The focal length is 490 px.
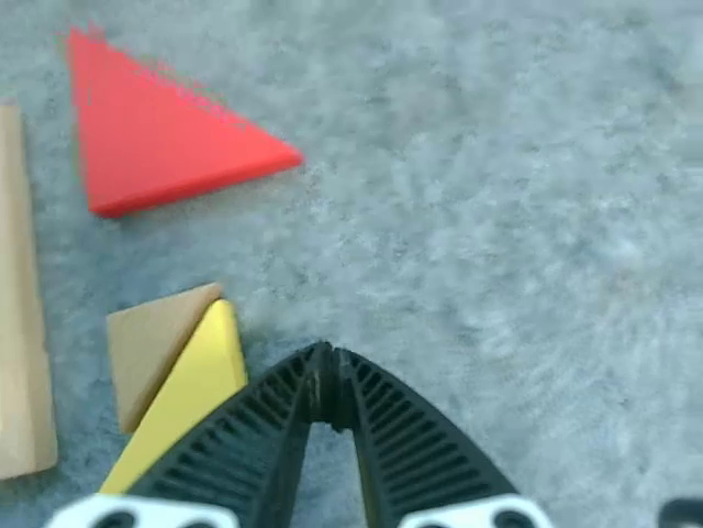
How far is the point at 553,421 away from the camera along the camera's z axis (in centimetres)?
12.9

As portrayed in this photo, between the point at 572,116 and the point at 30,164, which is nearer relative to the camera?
the point at 572,116

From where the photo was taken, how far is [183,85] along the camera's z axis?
0.163 meters

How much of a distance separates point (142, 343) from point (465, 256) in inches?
3.70

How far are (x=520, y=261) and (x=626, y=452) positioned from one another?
5.5cm

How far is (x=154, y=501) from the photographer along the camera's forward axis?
75 millimetres

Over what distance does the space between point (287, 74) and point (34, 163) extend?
90 mm

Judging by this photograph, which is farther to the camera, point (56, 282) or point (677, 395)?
point (56, 282)

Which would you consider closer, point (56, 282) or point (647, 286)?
point (647, 286)

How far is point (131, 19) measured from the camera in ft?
0.559

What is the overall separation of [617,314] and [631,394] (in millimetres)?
21

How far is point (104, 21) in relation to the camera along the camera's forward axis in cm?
17.2

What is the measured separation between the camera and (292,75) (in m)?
0.158

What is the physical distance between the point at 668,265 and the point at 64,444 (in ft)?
0.585

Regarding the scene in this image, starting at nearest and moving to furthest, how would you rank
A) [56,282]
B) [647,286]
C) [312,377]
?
[312,377]
[647,286]
[56,282]

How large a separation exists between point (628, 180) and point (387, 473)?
0.344 feet

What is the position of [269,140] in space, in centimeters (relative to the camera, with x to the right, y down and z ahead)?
(-2.8, -3.6, 14.5)

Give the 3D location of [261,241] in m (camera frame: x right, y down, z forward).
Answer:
(-0.031, -0.007, 0.149)

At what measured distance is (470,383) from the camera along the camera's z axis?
0.134 m

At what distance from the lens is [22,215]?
0.514 feet

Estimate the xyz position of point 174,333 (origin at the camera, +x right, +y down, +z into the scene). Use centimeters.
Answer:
(-5.3, 1.9, 13.8)

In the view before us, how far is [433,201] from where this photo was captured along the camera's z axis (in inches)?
5.66

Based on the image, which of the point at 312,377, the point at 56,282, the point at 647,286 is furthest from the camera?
the point at 56,282
